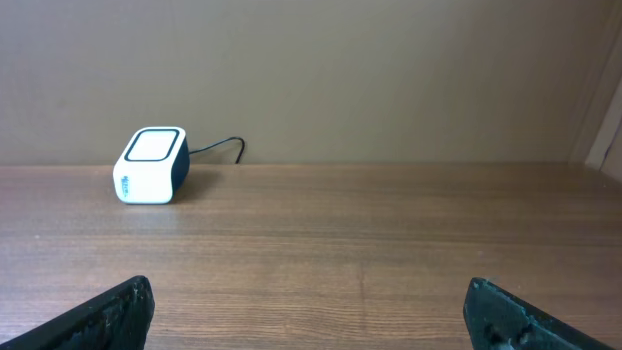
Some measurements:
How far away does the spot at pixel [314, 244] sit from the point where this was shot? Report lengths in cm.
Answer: 41.5
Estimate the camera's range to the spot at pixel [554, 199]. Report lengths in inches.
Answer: 20.3
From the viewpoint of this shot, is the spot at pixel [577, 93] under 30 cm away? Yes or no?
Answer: No.
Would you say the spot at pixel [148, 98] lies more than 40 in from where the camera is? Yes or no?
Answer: No.
